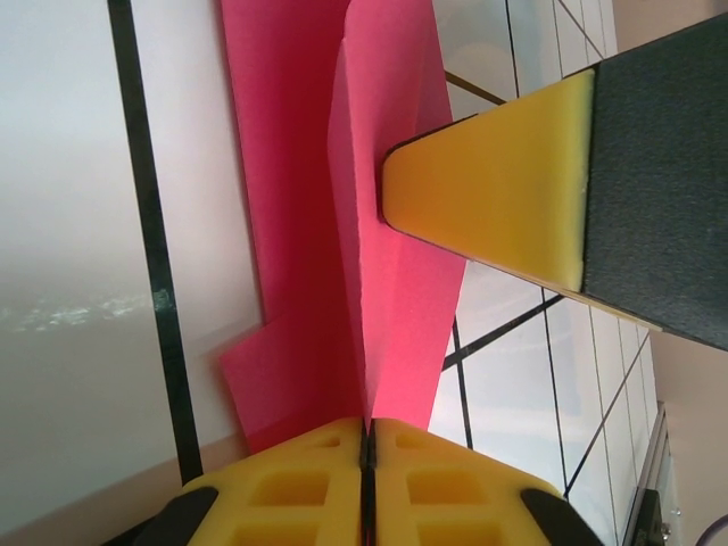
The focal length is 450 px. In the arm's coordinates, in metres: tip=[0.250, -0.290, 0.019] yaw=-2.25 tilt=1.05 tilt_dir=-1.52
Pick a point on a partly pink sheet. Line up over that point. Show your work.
Partly pink sheet: pixel (307, 201)
Going straight down, the gripper lands at: (322, 432)
Error right in the picture ≈ -0.008 m
Error up in the picture ≈ 0.051 m
Picture right, in the arm's axes = (cos(yaw), sin(yaw)) = (cos(-2.25), sin(-2.25)) = (-0.628, -0.778)
Picture up, in the arm's axes = (-sin(yaw), cos(yaw)) = (0.778, -0.628)
Move = error right × picture right + error up × picture up = -0.008 × (-0.628, -0.778) + 0.051 × (0.778, -0.628) = (0.045, -0.026) m
New position = tip + move = (0.250, -0.290) + (0.045, -0.026) = (0.295, -0.316) m
Length of the move = √(0.045² + (-0.026)²) = 0.052 m
Lined up before the move (within 0.02 m)? 0.052 ≥ 0.02, so no
